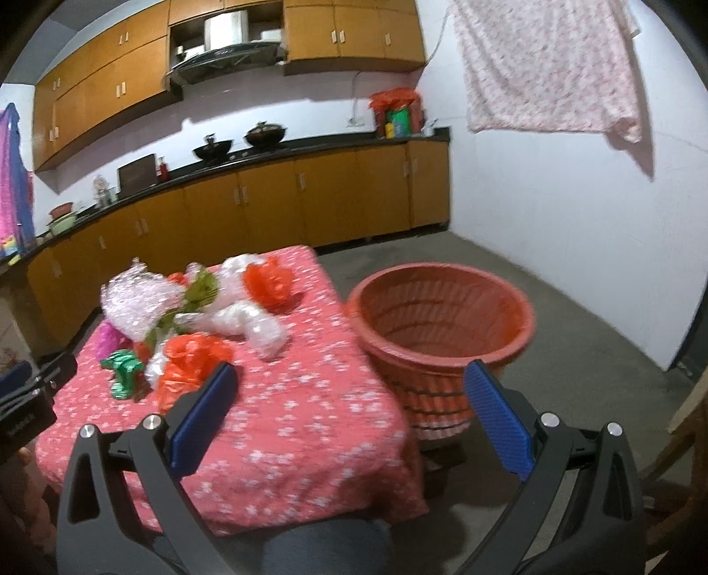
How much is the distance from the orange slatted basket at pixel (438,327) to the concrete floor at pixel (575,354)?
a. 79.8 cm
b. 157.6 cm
a
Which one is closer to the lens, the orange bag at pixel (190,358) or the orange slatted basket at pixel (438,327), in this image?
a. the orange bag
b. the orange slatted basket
a
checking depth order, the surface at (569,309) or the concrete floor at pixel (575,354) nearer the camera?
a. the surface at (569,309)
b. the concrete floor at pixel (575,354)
b
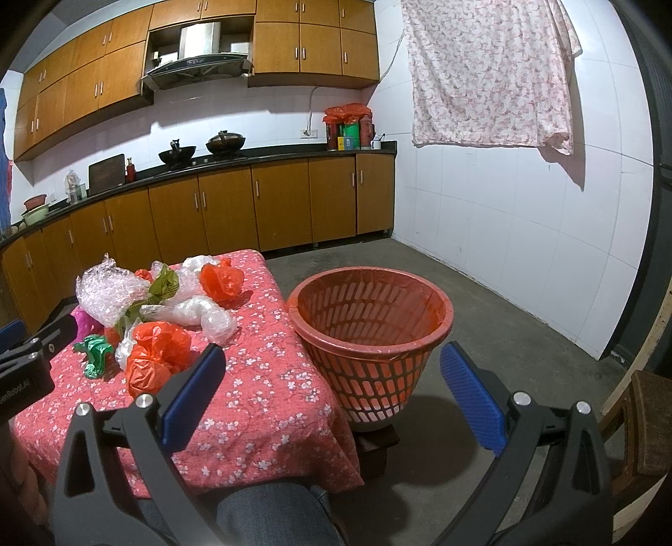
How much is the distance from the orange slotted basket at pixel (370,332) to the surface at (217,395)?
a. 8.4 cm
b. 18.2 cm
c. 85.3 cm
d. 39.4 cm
d
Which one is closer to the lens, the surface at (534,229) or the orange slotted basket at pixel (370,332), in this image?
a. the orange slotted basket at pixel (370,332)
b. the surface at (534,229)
a
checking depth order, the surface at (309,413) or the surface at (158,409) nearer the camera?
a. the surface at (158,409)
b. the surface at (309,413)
a
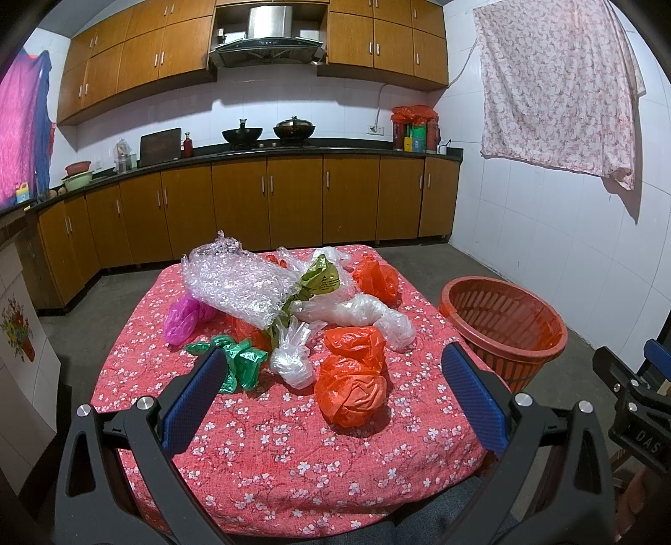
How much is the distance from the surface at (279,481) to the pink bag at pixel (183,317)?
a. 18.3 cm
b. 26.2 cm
b
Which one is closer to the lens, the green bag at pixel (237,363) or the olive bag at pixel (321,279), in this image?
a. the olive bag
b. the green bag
b
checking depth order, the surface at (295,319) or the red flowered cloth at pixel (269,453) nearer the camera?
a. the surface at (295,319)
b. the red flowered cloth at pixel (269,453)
b
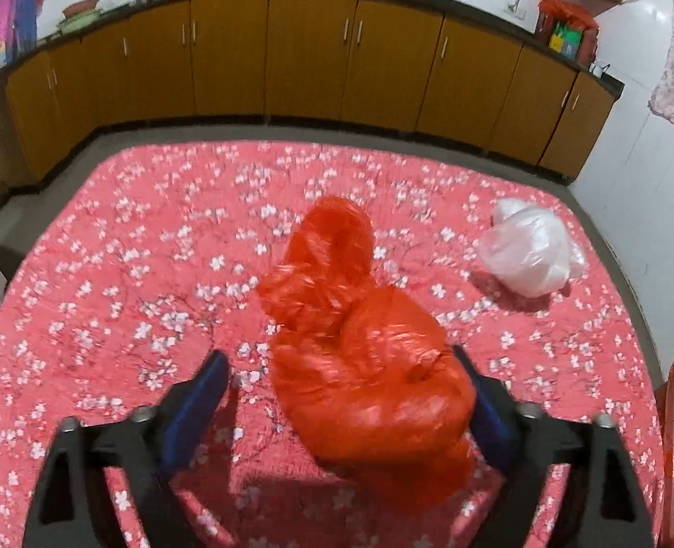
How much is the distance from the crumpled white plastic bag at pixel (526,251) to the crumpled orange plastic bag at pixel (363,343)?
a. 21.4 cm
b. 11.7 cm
b
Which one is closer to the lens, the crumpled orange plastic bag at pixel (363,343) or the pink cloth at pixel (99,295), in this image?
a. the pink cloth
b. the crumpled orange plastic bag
b
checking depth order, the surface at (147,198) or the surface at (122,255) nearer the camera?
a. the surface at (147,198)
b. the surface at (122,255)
b
